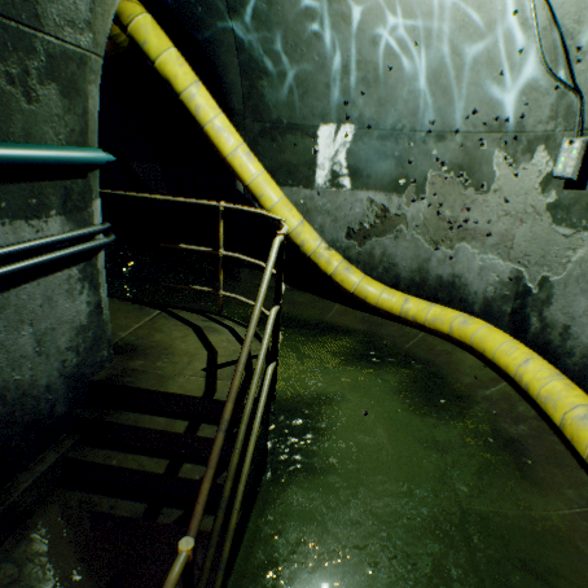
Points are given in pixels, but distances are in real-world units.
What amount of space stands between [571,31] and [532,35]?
1.45 feet

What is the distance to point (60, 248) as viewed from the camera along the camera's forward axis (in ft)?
9.28

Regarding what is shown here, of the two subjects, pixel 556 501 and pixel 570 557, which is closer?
pixel 570 557

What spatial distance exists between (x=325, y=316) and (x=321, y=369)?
5.08 ft

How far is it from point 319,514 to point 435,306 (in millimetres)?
3936

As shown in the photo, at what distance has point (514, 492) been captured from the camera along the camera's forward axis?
11.3 feet

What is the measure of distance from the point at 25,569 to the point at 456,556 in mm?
2933

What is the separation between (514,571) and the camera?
2.72m

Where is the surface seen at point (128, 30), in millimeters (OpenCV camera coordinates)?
(-2160, -3416, 5938)

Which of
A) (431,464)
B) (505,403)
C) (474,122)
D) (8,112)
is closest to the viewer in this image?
(8,112)

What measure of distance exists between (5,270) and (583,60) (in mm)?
5159

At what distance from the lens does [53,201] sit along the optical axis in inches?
108

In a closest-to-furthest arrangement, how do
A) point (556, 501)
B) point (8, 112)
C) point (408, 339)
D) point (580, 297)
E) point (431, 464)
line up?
1. point (8, 112)
2. point (556, 501)
3. point (431, 464)
4. point (580, 297)
5. point (408, 339)

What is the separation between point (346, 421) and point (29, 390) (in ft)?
10.3

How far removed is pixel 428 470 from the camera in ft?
12.8

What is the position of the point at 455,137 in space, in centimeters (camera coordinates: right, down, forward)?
(224, -211, 594)

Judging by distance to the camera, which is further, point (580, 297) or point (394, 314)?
point (394, 314)

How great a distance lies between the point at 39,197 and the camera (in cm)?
261

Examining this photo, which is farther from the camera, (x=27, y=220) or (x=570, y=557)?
(x=570, y=557)

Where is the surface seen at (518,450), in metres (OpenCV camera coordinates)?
(2.27, 1.59, 3.97)

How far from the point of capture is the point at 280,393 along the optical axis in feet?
16.8

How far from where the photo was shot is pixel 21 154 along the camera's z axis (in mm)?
2279

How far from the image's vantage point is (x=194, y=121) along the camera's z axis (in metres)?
6.31
